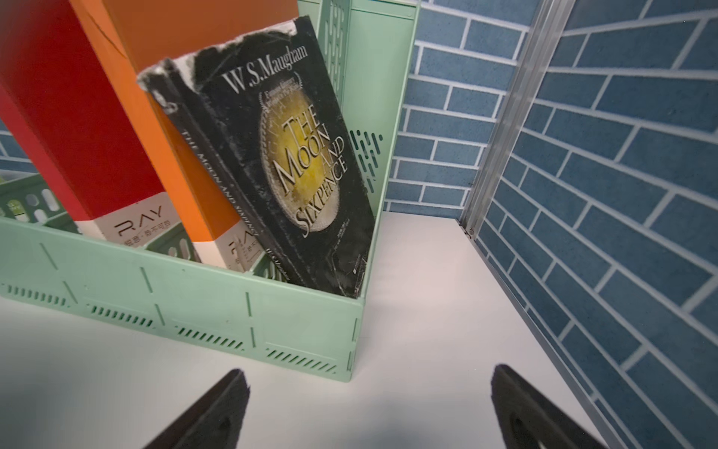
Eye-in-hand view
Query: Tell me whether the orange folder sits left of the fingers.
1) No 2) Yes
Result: 2
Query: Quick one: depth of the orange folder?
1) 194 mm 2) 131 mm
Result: 2
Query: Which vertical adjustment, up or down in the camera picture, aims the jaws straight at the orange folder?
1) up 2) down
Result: 1
